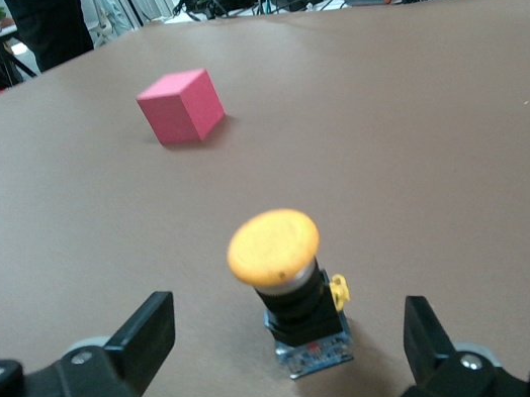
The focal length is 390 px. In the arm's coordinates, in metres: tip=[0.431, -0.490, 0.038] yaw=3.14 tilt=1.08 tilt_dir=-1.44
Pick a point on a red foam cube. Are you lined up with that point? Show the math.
Red foam cube: at (182, 108)
Going straight down, the gripper lands at: (290, 317)
Error right in the image ≈ -0.129 m
Error up in the image ≈ 0.273 m
Image right, in the arm's axes = (cos(yaw), sin(yaw)) = (cos(3.14), sin(3.14)) = (-1.000, 0.002)
Image up, in the arm's axes = (-sin(yaw), cos(yaw)) = (-0.002, -1.000)
Move = error right · image right + error up · image up = -0.129 · (-1.000, 0.002) + 0.273 · (-0.002, -1.000) = (0.128, -0.273) m
Goal = tip + move = (0.431, -0.490) + (0.128, -0.273) = (0.559, -0.763) m
Length of the move = √(0.128² + (-0.273)²) = 0.302 m
Lined up (within 0.02 m)? 0.302 ≥ 0.02, so no
